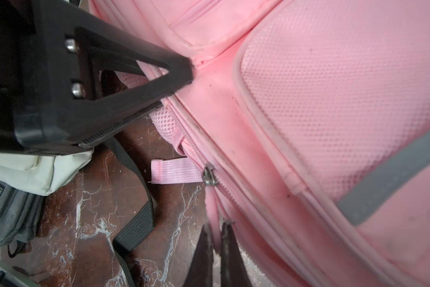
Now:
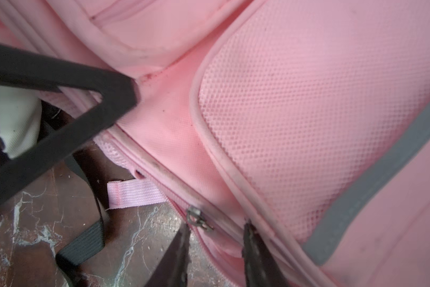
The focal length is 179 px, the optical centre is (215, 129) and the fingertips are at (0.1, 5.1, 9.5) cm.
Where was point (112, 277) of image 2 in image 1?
[162, 259]
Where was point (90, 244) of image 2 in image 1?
[141, 226]
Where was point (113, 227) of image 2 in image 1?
[160, 211]
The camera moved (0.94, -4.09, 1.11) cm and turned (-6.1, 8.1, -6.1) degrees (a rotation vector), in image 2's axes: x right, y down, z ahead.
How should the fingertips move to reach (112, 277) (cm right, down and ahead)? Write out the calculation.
Same point in image 1: (162, 259)
Lens distortion: small
Corrected for the turn = (162, 259) rotated by (6.1, -8.1, 6.1) degrees = (125, 231)
Parallax in y = 231 - 277 = -46 px
Pixels from centre = 231 - 129 = 102 px
Depth = (focal length * move down - pixels from centre * move ahead) / parallax = (179 * (-4.09) - 102 * 1.11) / (-46) = (-732.11 - 113.22) / (-46) = -845.33 / (-46) = 18.4 cm
Right of the camera ≈ -10.6 cm
Down from the camera ≈ 14.2 cm
From the fingertips = (right, down, depth) - fingertips = (-10.6, 14.2, 18.4) - (0.1, 5.1, 9.5) = (-10.7, 9.1, 8.9) cm
Would closing now pinch that exact spot? no
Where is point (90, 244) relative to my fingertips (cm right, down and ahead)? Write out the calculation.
Same point in image 1: (141, 226)
Lens distortion: small
Corrected for the turn = (141, 226) rotated by (6.1, -8.1, 6.1) degrees = (105, 199)
Parallax in y = 199 - 244 = -45 px
Pixels from centre = 199 - 129 = 70 px
Depth = (focal length * move down - pixels from centre * move ahead) / parallax = (179 * (-4.09) - 70 * 1.11) / (-45) = (-732.11 - 77.7) / (-45) = -809.81 / (-45) = 18.0 cm
Right of the camera ≈ -12.7 cm
Down from the camera ≈ 10.8 cm
From the fingertips = (right, down, depth) - fingertips = (-12.7, 10.8, 18.0) - (0.1, 5.1, 9.5) = (-12.8, 5.7, 8.5) cm
Would closing now pinch that exact spot? no
